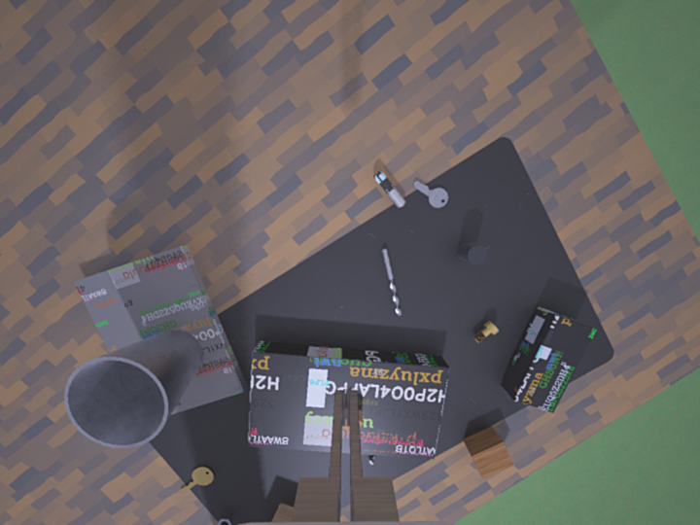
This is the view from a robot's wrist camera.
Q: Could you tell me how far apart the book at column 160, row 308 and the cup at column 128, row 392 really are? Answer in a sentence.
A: The real-world distance between the book at column 160, row 308 and the cup at column 128, row 392 is approximately 3.3 inches.
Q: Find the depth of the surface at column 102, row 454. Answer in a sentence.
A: By my estimate, the surface at column 102, row 454 is 13.6 inches from the camera.
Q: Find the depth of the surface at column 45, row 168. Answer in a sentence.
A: The camera depth at the surface at column 45, row 168 is 11.4 inches.
